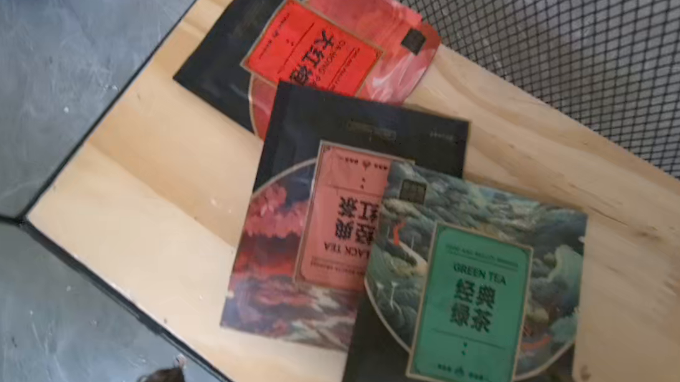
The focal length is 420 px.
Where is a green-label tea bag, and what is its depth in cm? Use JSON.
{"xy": [467, 295], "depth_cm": 15.1}
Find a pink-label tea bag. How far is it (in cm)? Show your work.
Location: (318, 230)
Opposite edges: (308, 209), (376, 226)
Apparent span = sqrt((376 - 308)^2 + (226 - 209)^2) = 70 px
Physical span ≈ 2.7 cm
Depth = focal length * physical span / apparent span = 420 * 2.7 / 70 = 16.2 cm
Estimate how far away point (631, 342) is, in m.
0.153
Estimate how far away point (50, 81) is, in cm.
35.9
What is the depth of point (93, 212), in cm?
16.4
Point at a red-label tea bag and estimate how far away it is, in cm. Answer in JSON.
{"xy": [308, 55], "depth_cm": 17.7}
